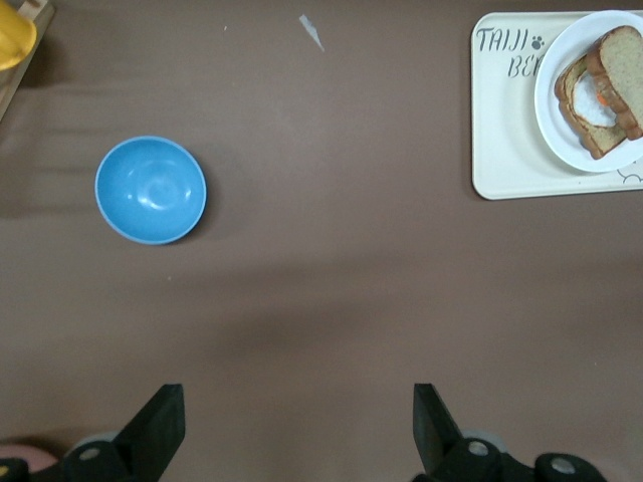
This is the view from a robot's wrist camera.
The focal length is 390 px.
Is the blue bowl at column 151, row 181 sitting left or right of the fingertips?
Left for the blue bowl at column 151, row 181.
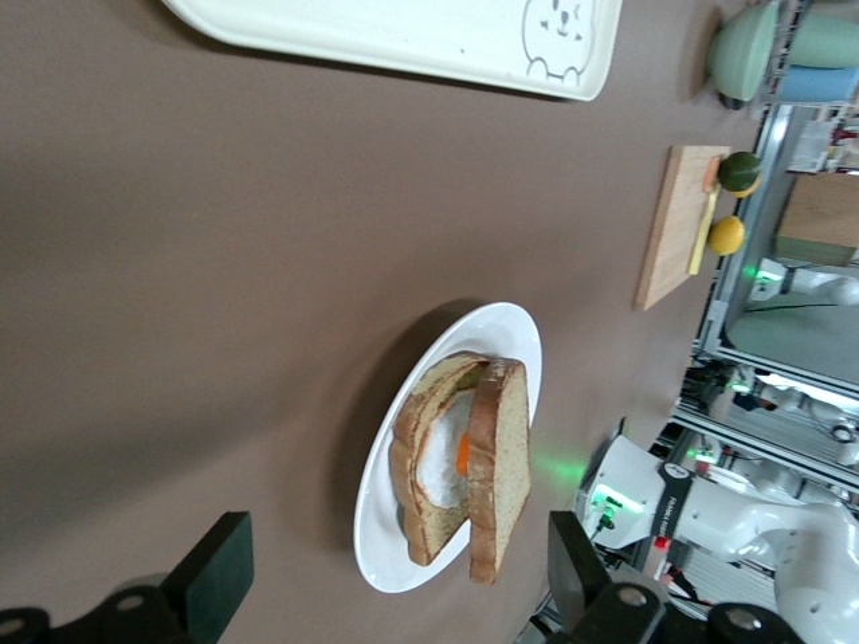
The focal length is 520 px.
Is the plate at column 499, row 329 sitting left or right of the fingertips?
Right for the plate at column 499, row 329.
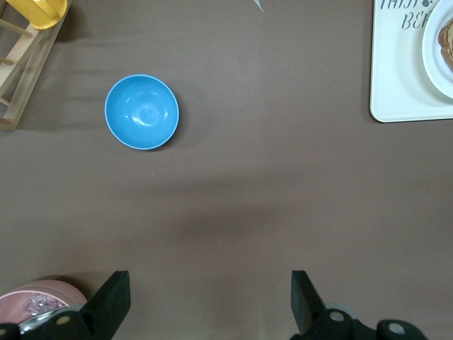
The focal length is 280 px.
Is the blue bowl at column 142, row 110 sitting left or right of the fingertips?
Left for the blue bowl at column 142, row 110.
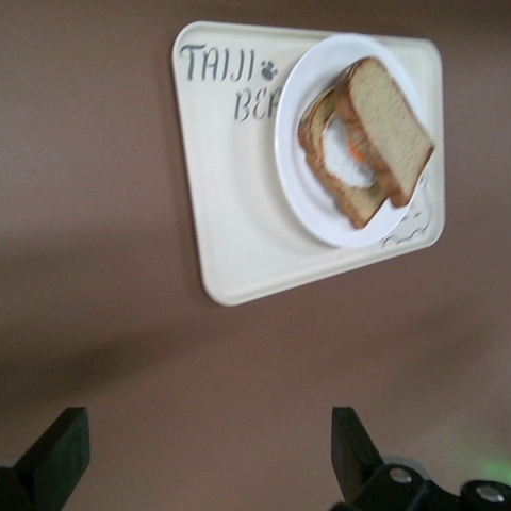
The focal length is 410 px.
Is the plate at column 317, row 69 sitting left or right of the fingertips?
Right for the plate at column 317, row 69.
